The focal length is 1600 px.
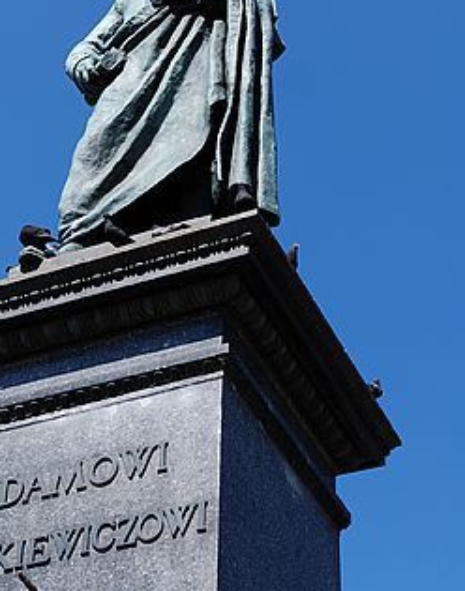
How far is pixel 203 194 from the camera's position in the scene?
392 inches

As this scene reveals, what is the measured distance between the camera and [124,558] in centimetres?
774

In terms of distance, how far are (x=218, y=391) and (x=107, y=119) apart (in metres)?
2.82

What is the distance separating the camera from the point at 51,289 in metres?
8.79

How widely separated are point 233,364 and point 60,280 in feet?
3.84

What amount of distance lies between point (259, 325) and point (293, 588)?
4.58ft

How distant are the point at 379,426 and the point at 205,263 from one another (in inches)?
72.8

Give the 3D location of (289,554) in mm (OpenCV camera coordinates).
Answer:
(302, 1365, 8441)

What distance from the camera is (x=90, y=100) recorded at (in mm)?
10973

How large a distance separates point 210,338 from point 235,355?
0.15m

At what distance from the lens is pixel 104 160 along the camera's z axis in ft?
33.2

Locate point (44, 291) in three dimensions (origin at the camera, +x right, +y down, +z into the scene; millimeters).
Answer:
(-1038, -21, 8805)

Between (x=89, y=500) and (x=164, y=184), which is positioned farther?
(x=164, y=184)

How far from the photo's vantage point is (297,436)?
902cm

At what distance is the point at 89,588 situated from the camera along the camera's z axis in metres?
7.73

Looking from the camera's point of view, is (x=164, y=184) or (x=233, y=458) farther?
(x=164, y=184)

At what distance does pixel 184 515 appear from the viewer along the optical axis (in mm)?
7717

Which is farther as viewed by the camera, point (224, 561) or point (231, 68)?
point (231, 68)

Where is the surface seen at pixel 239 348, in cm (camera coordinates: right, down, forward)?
(3, 28, 846)

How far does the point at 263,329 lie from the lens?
8607 millimetres

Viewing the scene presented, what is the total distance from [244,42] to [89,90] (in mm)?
1207
